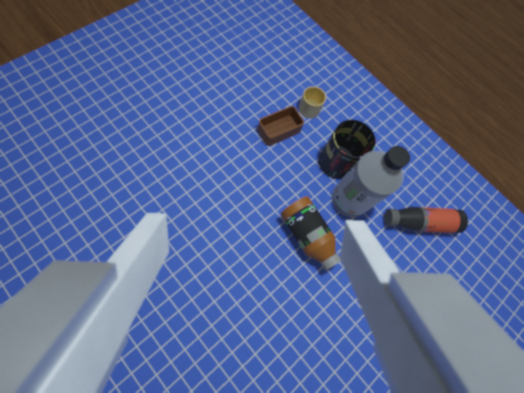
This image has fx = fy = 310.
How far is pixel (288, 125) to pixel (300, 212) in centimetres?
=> 19.7
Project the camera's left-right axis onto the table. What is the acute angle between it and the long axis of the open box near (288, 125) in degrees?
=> 29
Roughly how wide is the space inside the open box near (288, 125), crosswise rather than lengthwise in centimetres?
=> 4.0
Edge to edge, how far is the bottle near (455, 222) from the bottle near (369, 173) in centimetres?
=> 2.6
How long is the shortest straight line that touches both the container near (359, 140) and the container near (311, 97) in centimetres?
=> 6.6
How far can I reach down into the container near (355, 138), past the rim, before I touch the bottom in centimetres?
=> 8.6
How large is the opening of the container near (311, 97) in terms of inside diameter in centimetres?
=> 3.9
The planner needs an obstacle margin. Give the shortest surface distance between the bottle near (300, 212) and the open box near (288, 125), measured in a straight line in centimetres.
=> 12.4
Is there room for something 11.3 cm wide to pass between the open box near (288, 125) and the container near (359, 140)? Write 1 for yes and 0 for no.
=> 0
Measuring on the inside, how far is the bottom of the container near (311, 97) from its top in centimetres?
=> 3.5
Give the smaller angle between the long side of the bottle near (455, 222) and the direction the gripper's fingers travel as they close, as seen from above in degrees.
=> 0
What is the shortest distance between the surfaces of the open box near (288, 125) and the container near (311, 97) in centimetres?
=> 1.8
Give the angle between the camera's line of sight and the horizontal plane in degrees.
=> 70
